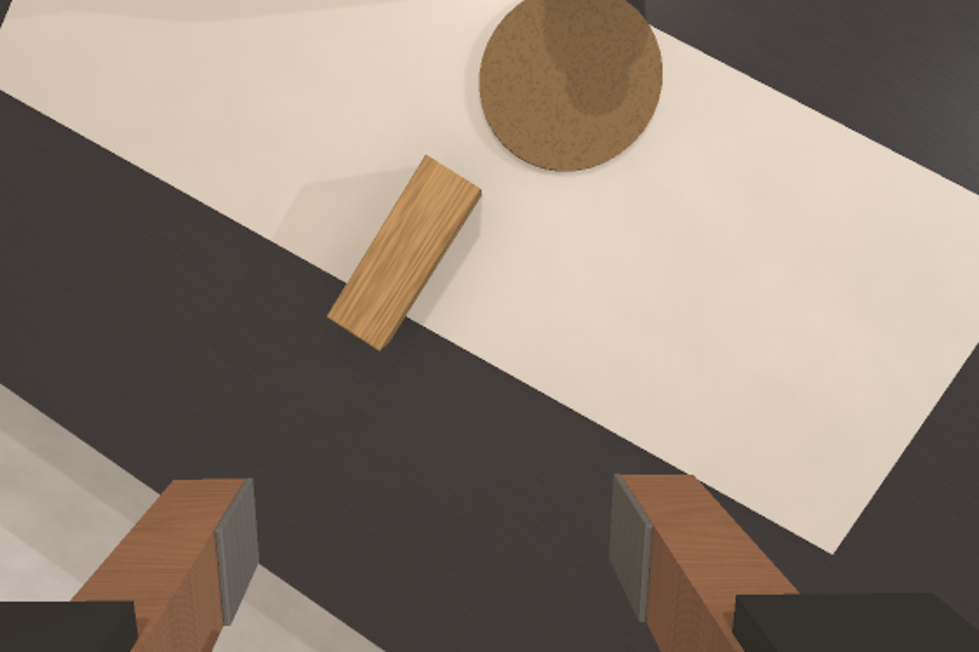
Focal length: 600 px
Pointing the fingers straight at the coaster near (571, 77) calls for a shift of 0.079 m right and 0.120 m up.
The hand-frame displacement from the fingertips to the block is 0.014 m left, 0.025 m up and 0.224 m forward.
